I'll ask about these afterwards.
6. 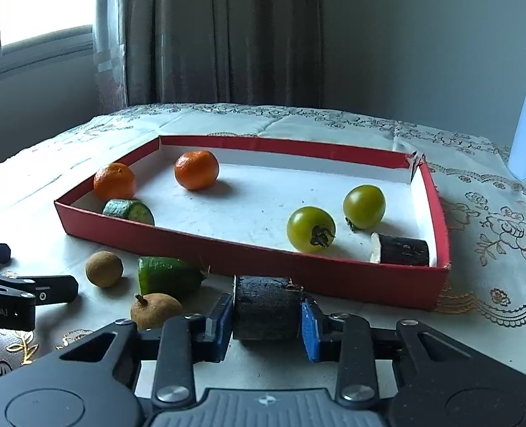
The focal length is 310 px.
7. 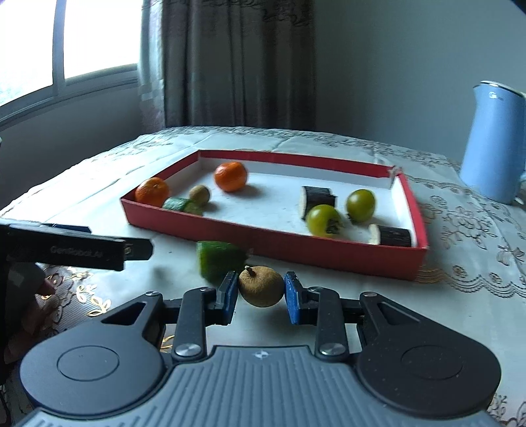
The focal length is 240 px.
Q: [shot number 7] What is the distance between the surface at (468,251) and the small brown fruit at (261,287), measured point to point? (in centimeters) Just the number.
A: 25.1
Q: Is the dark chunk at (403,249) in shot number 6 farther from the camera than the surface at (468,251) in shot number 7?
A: No.
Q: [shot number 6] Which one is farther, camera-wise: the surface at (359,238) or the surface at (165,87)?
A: surface at (165,87)
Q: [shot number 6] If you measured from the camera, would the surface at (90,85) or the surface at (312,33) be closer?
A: surface at (90,85)
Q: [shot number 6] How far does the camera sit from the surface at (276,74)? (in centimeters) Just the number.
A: 121.0
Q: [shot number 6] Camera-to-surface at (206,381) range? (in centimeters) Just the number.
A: 13.9
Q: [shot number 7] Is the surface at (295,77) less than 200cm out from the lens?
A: Yes.
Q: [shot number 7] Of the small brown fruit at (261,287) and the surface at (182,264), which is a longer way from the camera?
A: surface at (182,264)
